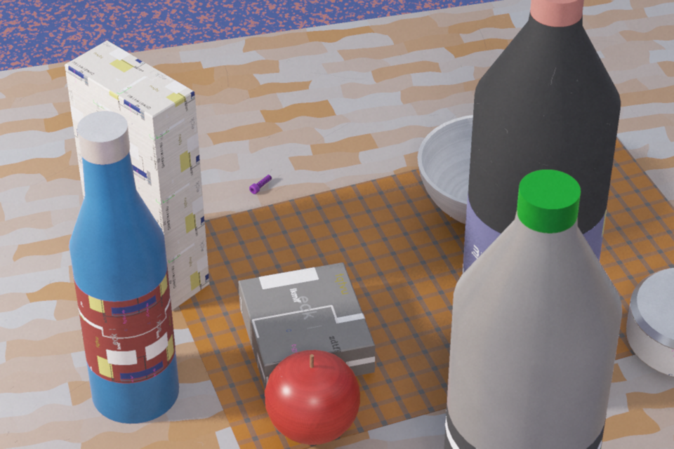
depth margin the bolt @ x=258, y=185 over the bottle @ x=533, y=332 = 46.0 centimeters
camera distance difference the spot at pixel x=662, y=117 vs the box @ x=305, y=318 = 21.5 centimeters
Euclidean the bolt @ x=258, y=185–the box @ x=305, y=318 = 17.7 centimeters
